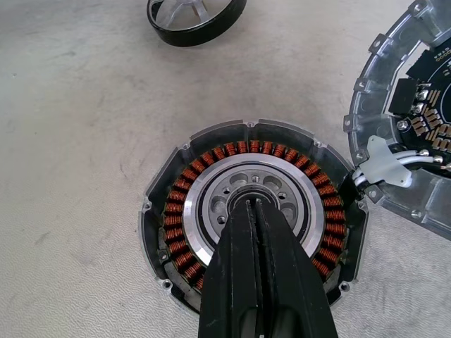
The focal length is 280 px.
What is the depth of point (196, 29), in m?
0.202
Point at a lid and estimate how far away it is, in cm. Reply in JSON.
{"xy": [409, 182], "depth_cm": 9.4}
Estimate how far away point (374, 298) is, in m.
0.115
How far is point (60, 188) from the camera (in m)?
0.155
